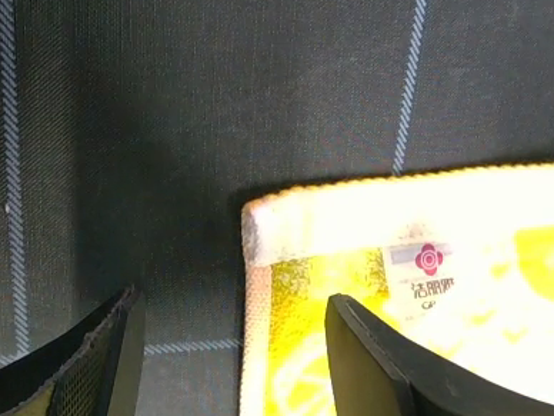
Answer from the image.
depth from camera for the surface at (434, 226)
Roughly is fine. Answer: approximately 173 mm
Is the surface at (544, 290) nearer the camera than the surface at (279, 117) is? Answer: no
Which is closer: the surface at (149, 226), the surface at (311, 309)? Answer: the surface at (149, 226)
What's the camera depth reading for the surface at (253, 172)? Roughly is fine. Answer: approximately 151 mm
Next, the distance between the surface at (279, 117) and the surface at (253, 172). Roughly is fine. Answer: approximately 16 mm
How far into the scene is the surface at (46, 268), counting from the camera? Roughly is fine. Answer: approximately 140 mm
